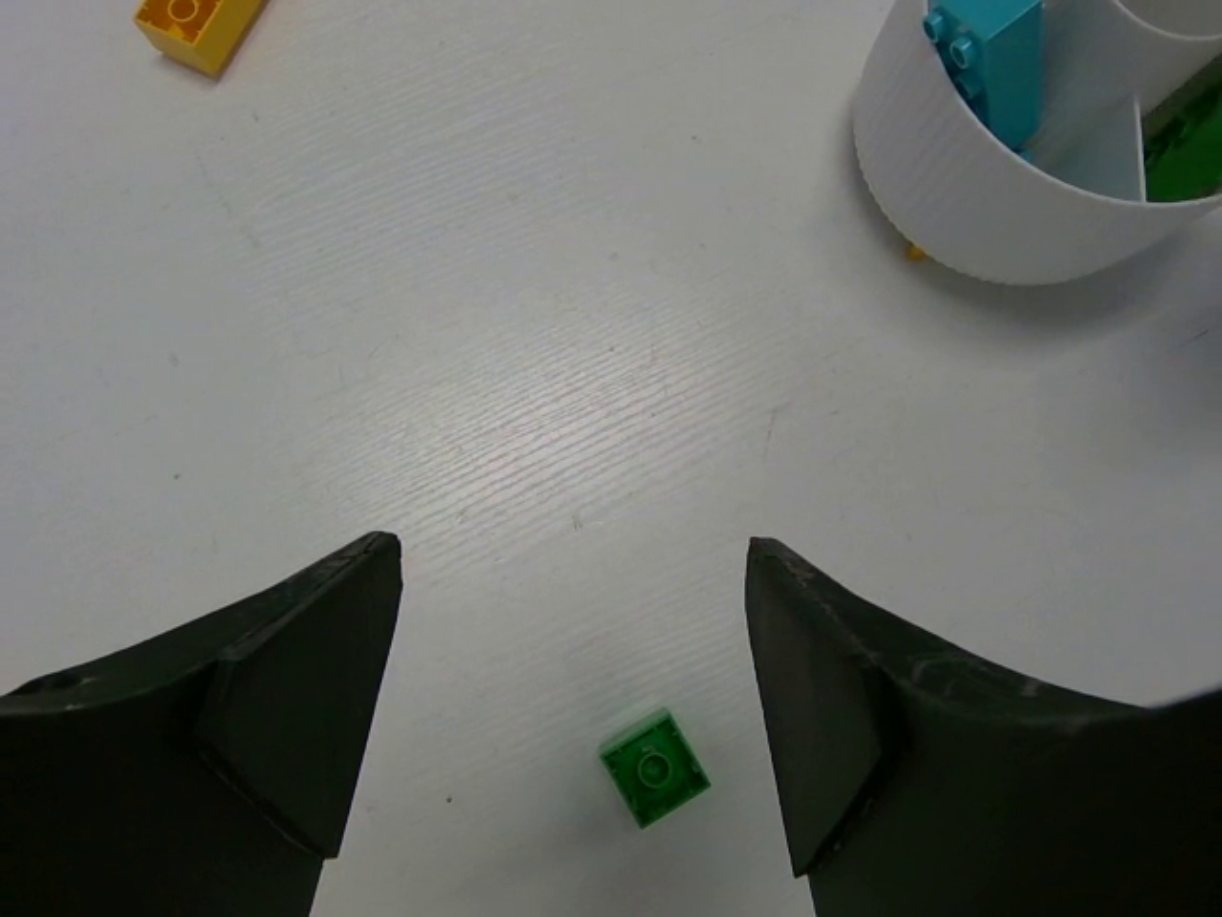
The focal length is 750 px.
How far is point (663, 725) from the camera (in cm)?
29.2
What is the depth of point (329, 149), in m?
0.346
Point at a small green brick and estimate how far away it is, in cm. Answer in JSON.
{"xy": [655, 768], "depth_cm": 28.8}
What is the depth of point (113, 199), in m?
0.340
